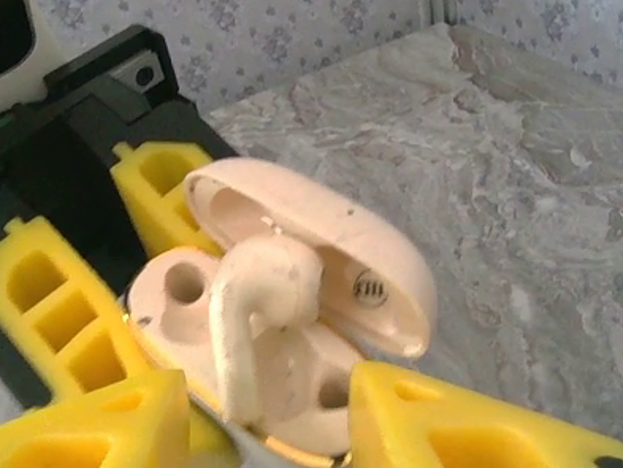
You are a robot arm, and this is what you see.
Query: In a left-right flipped copy of this picture, which side would the earbud at (268, 275) be on relative to the lid, right or left?
Result: right
Query: From the viewpoint of someone looking back toward the camera, is the lid left of the earbud at (268, 275)?
Result: yes
